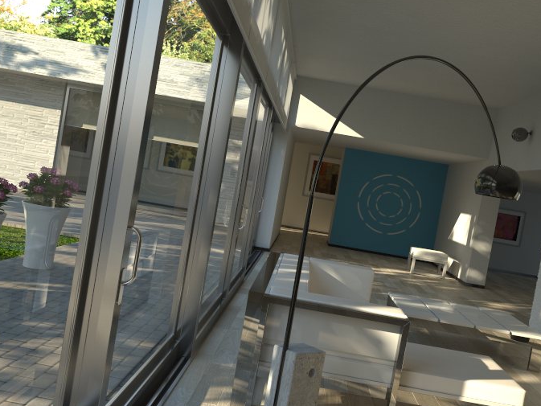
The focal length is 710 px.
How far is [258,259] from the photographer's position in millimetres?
10817

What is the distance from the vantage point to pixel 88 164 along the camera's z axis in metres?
2.57

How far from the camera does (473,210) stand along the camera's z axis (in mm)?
12472

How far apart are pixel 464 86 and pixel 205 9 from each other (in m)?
7.37

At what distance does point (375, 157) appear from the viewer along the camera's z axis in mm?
15568

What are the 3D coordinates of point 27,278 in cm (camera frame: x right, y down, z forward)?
(-73, 23, 217)

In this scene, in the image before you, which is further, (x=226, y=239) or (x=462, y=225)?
(x=462, y=225)

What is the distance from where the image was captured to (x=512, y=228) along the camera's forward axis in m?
16.5

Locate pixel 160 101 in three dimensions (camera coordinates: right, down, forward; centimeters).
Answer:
(-48, -44, 313)

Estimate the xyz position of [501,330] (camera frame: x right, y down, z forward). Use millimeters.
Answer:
(1969, 1091, 6023)

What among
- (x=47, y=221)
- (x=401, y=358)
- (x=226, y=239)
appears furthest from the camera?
(x=226, y=239)

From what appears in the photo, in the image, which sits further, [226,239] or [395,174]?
[395,174]

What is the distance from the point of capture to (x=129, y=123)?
2726 millimetres

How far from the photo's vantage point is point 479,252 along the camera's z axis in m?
12.1

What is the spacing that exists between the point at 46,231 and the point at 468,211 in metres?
11.5

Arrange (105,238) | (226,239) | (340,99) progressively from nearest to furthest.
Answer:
(105,238) → (226,239) → (340,99)

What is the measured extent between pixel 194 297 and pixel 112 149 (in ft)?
6.78

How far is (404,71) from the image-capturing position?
10.1m

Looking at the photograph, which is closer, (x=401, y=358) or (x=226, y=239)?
(x=401, y=358)

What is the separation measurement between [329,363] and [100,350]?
1.44m

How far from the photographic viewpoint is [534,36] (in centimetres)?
694

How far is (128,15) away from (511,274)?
1510 cm

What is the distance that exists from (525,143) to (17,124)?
30.4 ft
